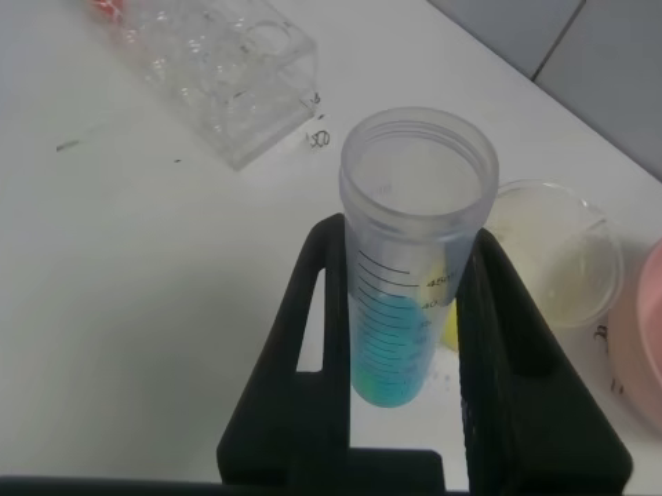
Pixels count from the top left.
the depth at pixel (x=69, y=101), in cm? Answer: 36.0
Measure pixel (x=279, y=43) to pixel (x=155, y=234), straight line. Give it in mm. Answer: 197
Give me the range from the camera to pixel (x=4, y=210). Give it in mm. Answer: 320
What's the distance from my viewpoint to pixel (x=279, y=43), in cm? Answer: 39.0
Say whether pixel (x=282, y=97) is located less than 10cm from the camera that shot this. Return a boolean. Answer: False
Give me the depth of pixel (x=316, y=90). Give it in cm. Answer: 37.8
